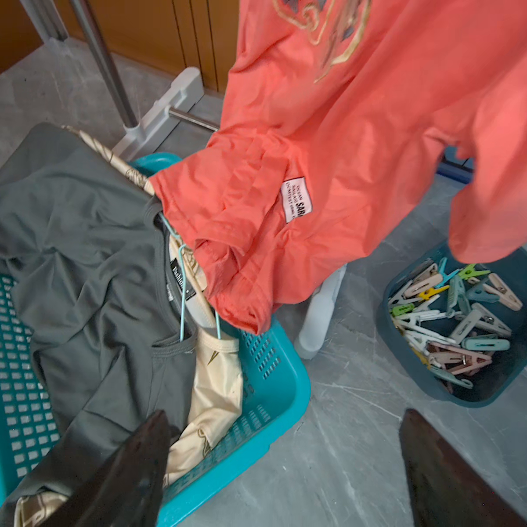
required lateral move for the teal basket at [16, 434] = Left.
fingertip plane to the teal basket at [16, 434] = 10.6cm.
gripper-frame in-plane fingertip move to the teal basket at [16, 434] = Left 24.1cm, down 16.3cm.
